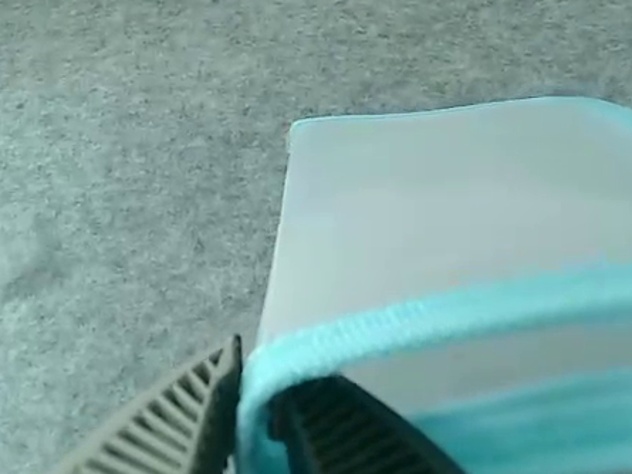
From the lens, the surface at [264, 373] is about one hundred eleven millimetres away.
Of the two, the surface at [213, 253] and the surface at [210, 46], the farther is the surface at [210, 46].
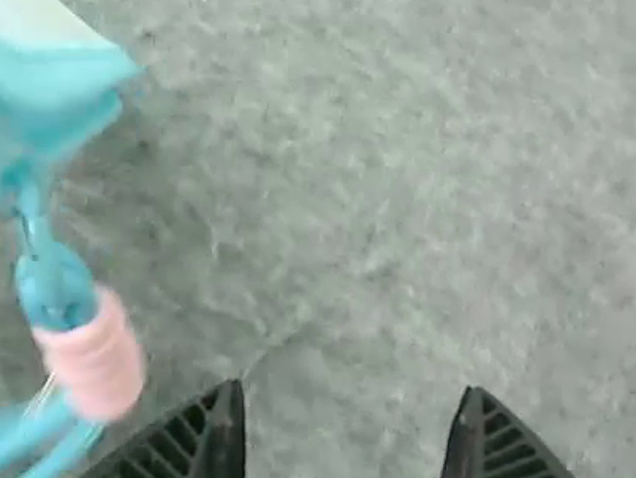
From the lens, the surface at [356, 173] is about two hundred eighty-three millimetres away.
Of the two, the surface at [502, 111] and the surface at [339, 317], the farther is the surface at [502, 111].
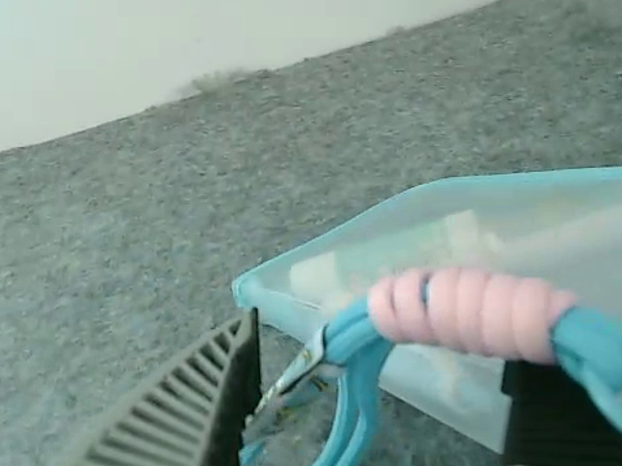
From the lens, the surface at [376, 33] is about four hundred fifty-six millimetres away.
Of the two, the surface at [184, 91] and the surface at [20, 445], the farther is the surface at [184, 91].
